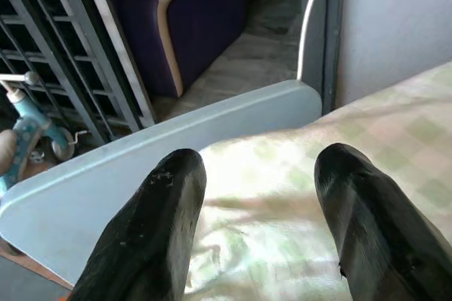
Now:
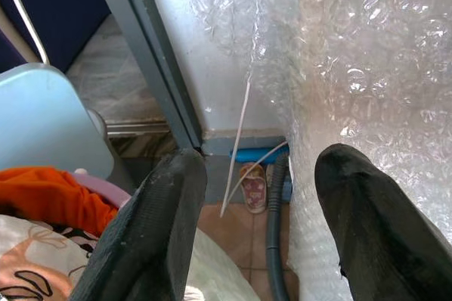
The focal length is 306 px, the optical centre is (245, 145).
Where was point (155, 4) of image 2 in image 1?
[335, 42]
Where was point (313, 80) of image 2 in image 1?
out of view
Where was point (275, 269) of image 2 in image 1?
out of view
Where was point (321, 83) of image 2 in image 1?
out of view
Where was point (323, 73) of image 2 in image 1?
out of view
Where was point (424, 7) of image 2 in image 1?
out of view
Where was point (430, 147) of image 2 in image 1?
out of view
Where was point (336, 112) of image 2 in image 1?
out of view
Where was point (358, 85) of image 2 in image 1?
out of view
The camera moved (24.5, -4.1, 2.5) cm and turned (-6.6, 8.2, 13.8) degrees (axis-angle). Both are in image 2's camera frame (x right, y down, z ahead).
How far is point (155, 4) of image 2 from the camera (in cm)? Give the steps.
Match in image 1: (335, 42)
Lens distortion: small
Corrected for the turn = (335, 42) rotated by (6.6, -8.2, -13.8) degrees = (261, -10)
Disparity in x = 261 - 155 = 106 px
Pixels from centre = 261 - 245 = 16 px
Depth = (focal length × move right - pixels from centre × move ahead) / disparity = (306 × 24.5 - 16 × 2.5) / 106 = (7497 - 40) / 106 = 7457 / 106 = 70.3 cm
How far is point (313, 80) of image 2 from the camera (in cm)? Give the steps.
Match in image 1: out of view, so can't triangulate
Estimated depth ≈ 13.1 cm
